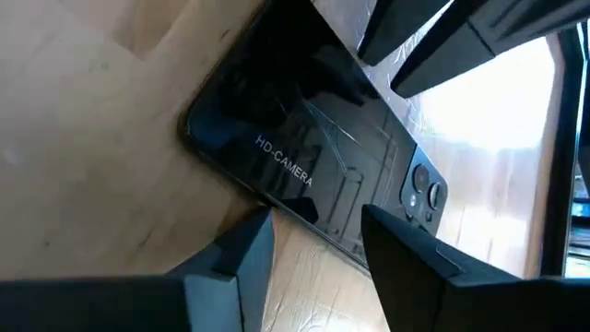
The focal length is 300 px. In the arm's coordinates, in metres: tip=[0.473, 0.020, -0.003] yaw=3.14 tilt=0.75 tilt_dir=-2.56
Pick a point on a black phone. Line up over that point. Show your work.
Black phone: pixel (305, 175)
Going straight down, the gripper lands at: (310, 215)
Error right in the image ≈ -0.003 m
Error up in the image ≈ 0.015 m
Image right, in the arm's axes = (cos(yaw), sin(yaw)) = (cos(3.14), sin(3.14)) = (-1.000, 0.002)
Image up, in the arm's axes = (-sin(yaw), cos(yaw)) = (-0.002, -1.000)
Move = error right × image right + error up × image up = -0.003 × (-1.000, 0.002) + 0.015 × (-0.002, -1.000) = (0.003, -0.015) m
Goal = tip + move = (0.473, 0.020) + (0.003, -0.015) = (0.476, 0.005) m
Distance to move = √(0.003² + (-0.015)²) = 0.015 m
Lined up already (within 0.02 m)? 0.015 < 0.02, so yes
